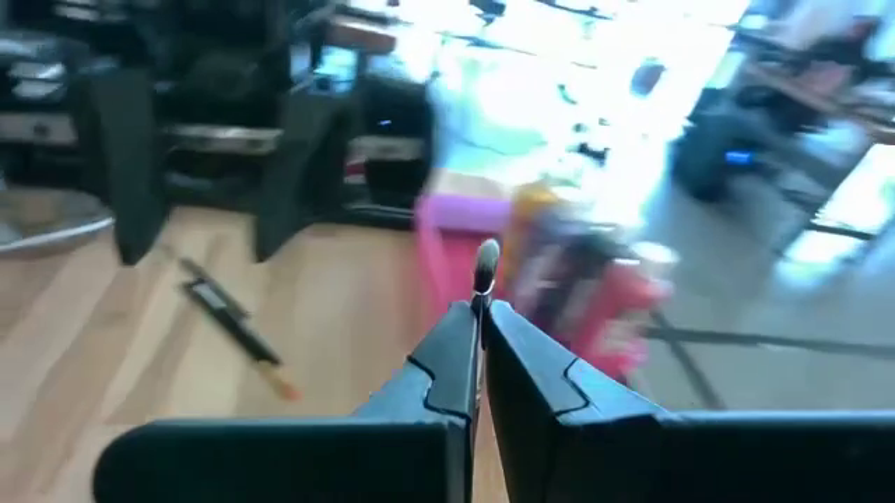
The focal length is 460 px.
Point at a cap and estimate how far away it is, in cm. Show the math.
Pixel: (657, 257)
Edge pixels: (631, 249), (671, 269)
Span in pixels = √((671 − 631)² + (269 − 249)²) = 45 px
Physical span ≈ 3.5 cm
Depth = focal length × physical span / span in pixels = 460 × 3.5 / 45 = 35.8 cm
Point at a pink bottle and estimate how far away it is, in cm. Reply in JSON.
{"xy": [635, 285], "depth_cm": 38.2}
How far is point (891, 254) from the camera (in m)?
2.925
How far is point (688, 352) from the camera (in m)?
1.838
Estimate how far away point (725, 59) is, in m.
3.413
